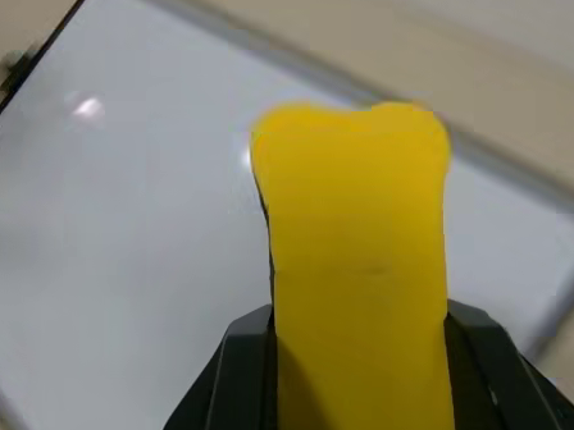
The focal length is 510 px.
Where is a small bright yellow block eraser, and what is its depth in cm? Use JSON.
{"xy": [351, 179], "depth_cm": 9.2}
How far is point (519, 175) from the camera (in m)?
0.18
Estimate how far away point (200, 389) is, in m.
0.07
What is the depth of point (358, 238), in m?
0.09
